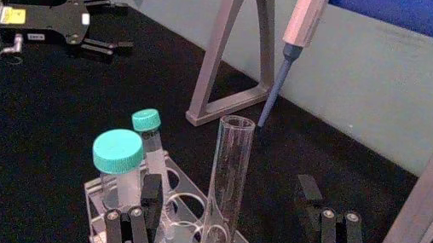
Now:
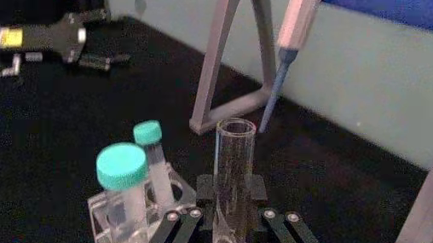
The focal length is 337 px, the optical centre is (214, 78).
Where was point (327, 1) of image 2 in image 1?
[334, 3]
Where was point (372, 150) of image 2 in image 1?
[364, 152]
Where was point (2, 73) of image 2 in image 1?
[3, 50]
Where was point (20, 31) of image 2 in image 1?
[23, 10]
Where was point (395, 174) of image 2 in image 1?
[384, 176]
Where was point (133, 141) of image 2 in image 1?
[131, 128]
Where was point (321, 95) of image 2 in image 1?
[317, 96]
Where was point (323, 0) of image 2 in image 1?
[330, 1]
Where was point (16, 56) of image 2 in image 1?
[18, 35]
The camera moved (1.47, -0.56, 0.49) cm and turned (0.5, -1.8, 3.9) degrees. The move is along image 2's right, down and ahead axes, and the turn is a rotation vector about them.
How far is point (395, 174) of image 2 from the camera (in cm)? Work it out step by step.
Same point in image 1: (384, 176)
Lens distortion: small
Without the rotation = (384, 176) rotated by (-0.5, 1.8, -3.9) degrees = (404, 168)
Shift in x = 404 - 395 = 9 px, too small to triangulate
Depth: about 40.3 cm
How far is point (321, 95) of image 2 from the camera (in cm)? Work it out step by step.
Same point in image 1: (317, 96)
Lens distortion: small
Without the rotation = (317, 96) rotated by (-0.5, 1.8, -3.9) degrees = (330, 92)
Shift in x = 330 - 321 = 9 px, too small to triangulate
Depth: about 50.8 cm
